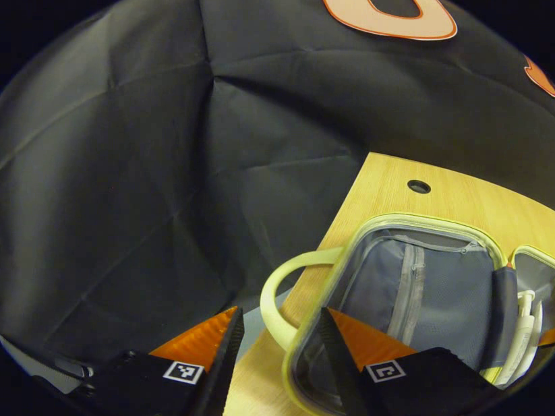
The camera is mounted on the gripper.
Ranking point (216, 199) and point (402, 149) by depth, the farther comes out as point (216, 199).
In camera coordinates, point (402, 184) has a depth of 40.1 cm.
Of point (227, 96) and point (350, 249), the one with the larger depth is point (227, 96).
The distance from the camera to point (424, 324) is 14.0 cm.
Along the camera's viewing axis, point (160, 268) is 56.1 cm out.
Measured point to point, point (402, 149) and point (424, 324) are 49.6 cm apart.
